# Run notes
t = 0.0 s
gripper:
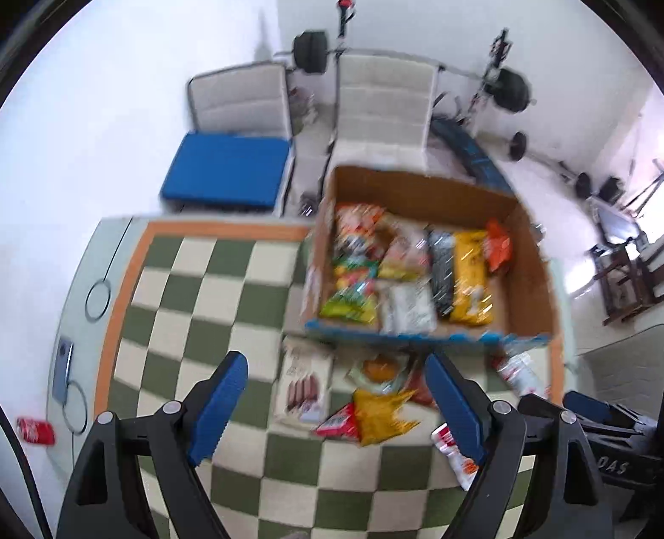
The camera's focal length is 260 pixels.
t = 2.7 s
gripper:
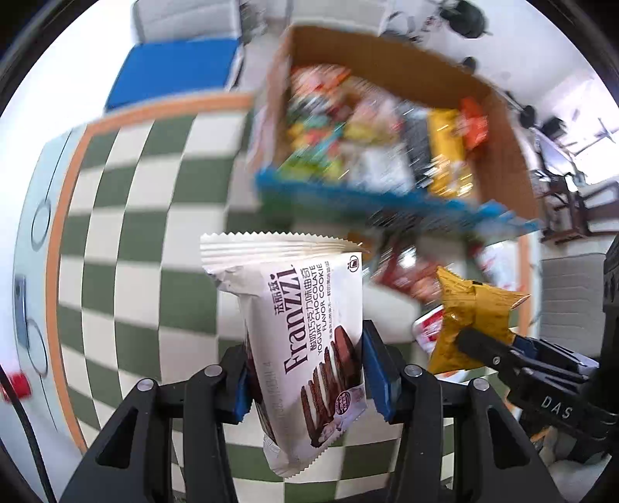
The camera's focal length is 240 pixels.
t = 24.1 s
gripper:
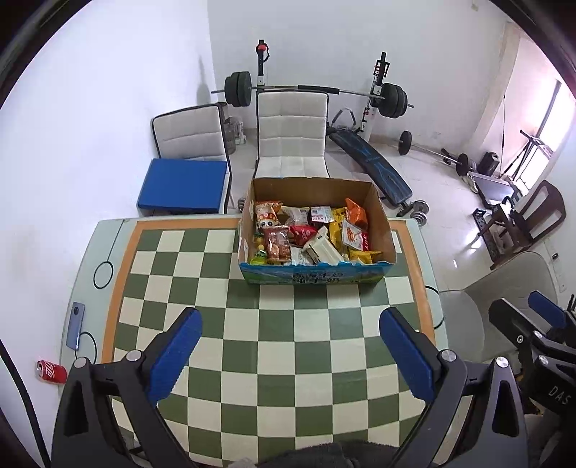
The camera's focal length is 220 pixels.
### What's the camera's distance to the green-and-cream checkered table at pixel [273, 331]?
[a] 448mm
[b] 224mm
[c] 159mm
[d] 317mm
a

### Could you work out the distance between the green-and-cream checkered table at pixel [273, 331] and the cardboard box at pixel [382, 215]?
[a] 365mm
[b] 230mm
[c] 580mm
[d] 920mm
a

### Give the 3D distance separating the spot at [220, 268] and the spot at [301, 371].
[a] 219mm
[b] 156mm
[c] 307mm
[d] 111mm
c

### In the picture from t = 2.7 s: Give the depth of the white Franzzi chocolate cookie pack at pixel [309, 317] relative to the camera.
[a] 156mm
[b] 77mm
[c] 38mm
b

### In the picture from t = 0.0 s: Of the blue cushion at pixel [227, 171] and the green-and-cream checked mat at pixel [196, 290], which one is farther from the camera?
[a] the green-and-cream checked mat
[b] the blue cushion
b

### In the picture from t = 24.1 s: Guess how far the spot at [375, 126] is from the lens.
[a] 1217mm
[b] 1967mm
b

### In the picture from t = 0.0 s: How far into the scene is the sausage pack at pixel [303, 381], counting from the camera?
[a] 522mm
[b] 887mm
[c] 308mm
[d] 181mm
c

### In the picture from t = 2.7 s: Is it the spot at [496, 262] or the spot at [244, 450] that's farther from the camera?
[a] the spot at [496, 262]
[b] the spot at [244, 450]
a

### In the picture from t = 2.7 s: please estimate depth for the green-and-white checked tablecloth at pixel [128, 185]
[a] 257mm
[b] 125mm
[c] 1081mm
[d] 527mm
a

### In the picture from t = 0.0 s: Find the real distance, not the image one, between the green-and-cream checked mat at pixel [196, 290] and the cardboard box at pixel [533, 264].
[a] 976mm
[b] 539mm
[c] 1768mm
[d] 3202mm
b

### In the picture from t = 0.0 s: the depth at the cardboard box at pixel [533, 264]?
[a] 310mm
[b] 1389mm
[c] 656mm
a

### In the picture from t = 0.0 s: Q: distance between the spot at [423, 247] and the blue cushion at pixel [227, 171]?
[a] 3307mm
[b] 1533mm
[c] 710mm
c

